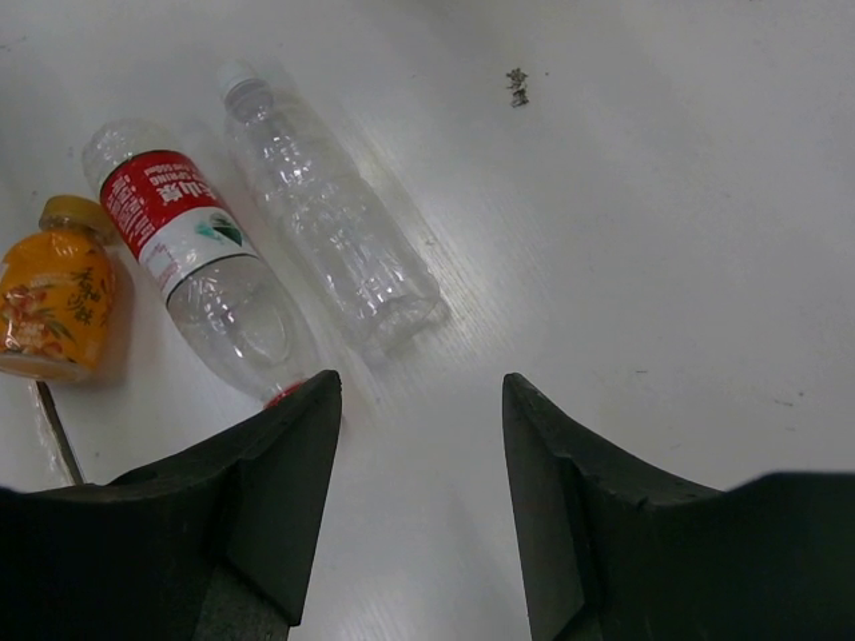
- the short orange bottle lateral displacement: Left by 226 millimetres
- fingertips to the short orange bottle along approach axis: 134 millimetres
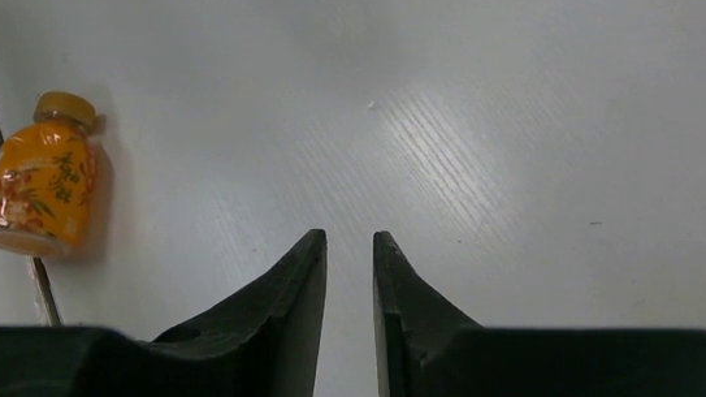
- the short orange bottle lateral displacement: Left by 215 millimetres
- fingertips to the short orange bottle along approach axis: 117 millimetres
